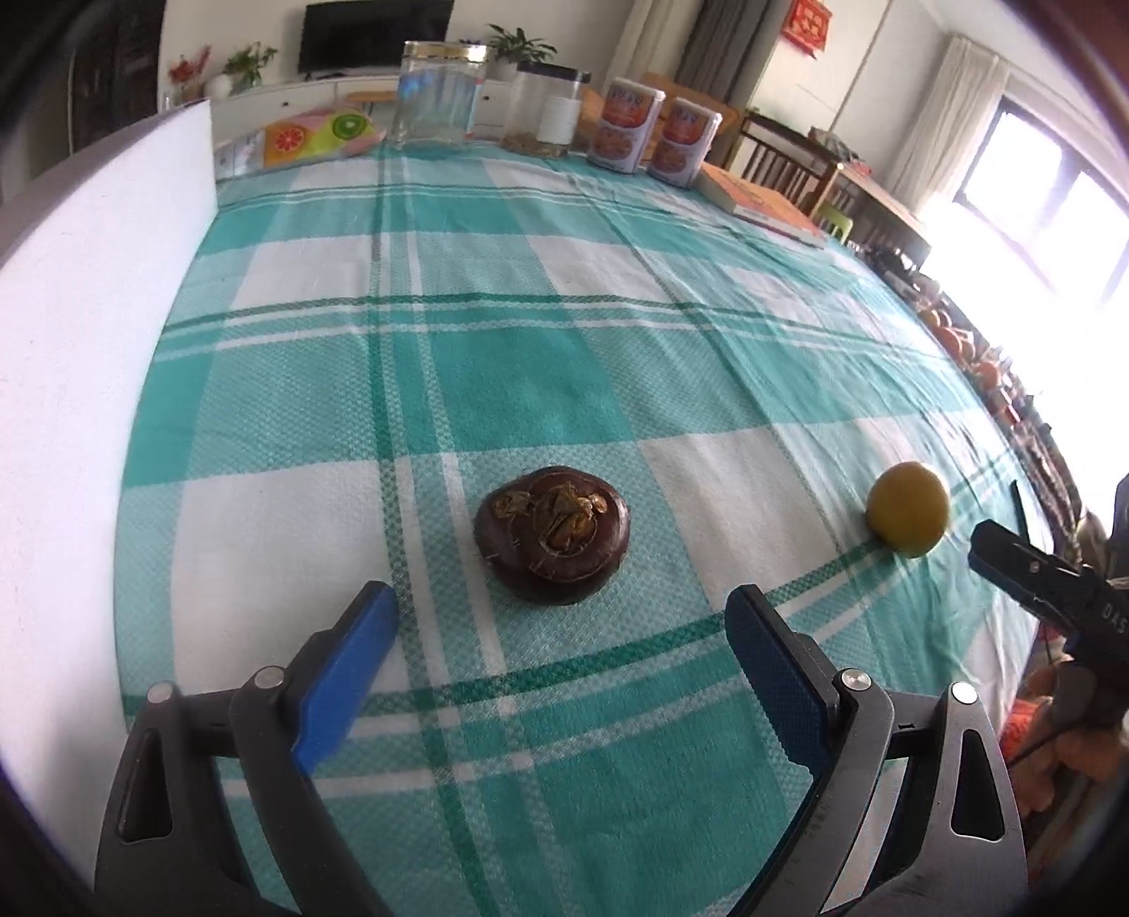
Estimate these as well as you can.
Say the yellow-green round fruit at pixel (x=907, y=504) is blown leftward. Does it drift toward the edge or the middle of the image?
The middle

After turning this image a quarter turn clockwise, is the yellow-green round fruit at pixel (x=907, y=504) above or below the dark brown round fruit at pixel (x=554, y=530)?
Below

